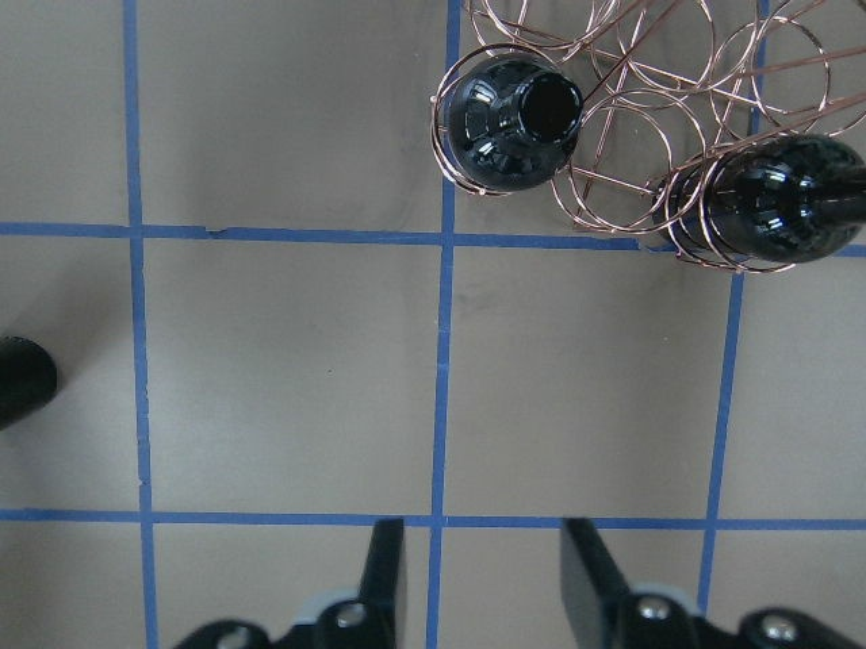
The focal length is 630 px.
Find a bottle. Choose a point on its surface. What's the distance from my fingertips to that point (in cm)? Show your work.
Where the fingertips would meet: pixel (481, 551), depth ≈ 16.0 cm
Bottle: pixel (512, 114), depth ≈ 25.0 cm
Forward = object depth - fingertip depth = 25.0 - 16.0 = 9.0 cm
Right of the fingertips ≈ 1.9 cm
Down from the fingertips ≈ -14.1 cm
Distance = sqrt(forward^2 + right^2 + down^2) = sqrt(9.0^2 + 1.9^2 + (-14.1)^2) = 16.8 cm
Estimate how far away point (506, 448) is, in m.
0.53
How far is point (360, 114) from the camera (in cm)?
48.4
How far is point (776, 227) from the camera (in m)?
0.34
